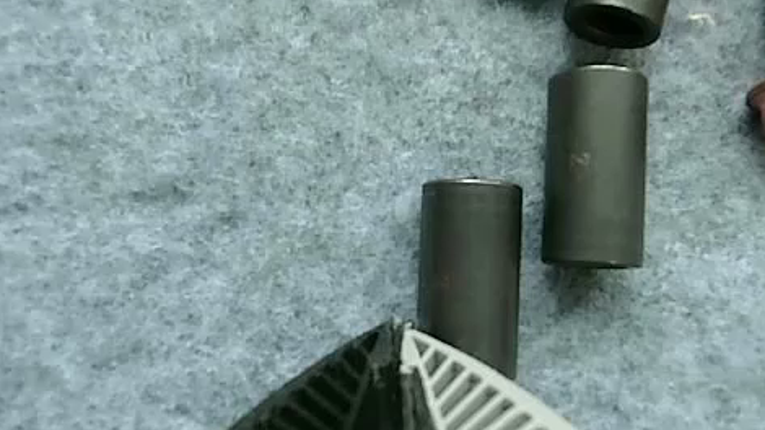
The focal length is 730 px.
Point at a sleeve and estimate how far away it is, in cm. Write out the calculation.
Location: (469, 271)
Opposite edges: (419, 274), (519, 278)
Size in pixels = √((519 - 419)² + (278 - 274)²) = 100 px
Physical size ≈ 1.7 cm
Distance from the camera = focal length × physical size / size in pixels = 730 × 1.7 / 100 = 12.4 cm
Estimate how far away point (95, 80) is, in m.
0.135
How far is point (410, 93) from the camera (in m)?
0.138
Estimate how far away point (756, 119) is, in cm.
14.2
